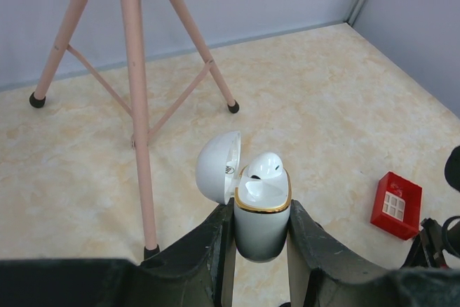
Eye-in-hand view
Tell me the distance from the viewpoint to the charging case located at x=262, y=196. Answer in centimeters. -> Roughly 11.2 centimeters from the viewpoint.
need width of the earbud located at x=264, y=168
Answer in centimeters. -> I'd estimate 1.4 centimeters.
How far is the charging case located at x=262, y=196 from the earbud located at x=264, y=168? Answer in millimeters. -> Roughly 11 millimeters.
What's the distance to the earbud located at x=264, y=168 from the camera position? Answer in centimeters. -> Approximately 11.6 centimeters.
